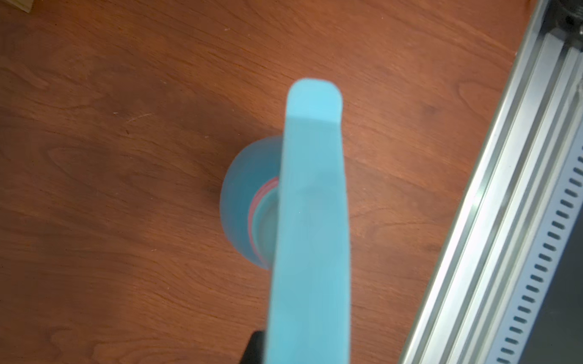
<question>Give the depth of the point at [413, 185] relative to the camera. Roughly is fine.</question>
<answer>0.27 m</answer>
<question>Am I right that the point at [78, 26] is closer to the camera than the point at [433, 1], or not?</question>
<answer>Yes</answer>
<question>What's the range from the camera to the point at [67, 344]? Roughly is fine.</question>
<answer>0.24 m</answer>
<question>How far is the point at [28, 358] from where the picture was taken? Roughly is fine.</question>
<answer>0.23 m</answer>
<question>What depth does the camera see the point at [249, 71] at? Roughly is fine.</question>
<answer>0.24 m</answer>
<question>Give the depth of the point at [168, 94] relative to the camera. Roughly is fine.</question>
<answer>0.23 m</answer>
